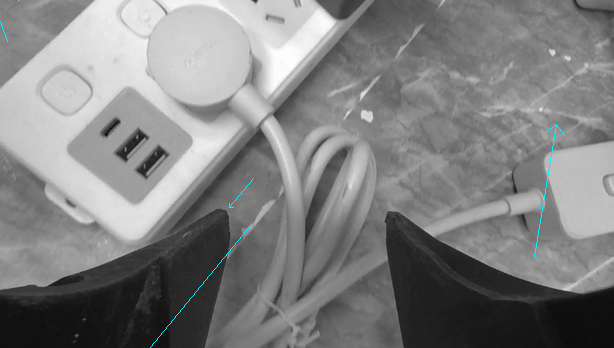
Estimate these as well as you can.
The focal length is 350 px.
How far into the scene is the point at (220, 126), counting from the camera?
Its depth is about 14.2 centimetres.

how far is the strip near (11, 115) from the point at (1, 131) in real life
Around 0.6 centimetres, point to point.

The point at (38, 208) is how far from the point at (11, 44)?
roughly 7.6 centimetres

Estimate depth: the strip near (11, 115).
The camera is 13.2 centimetres from the strip near (11, 115).

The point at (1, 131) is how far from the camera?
Roughly 13.1 centimetres.

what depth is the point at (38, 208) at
Looks like 16.0 centimetres.

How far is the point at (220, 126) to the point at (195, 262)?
About 5.7 centimetres, straight-line.

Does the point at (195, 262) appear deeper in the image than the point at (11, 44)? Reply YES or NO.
NO

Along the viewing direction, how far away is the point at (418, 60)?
That's 18.9 centimetres.

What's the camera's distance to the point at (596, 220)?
It's 16.3 centimetres away.

